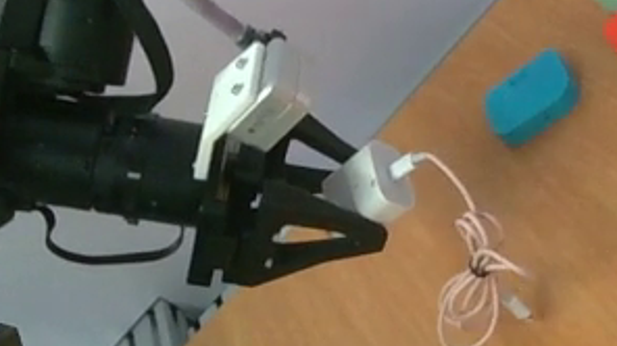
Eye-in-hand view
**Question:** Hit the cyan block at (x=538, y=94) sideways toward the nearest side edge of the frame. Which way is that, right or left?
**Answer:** right

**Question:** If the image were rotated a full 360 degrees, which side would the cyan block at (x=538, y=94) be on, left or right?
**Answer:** right

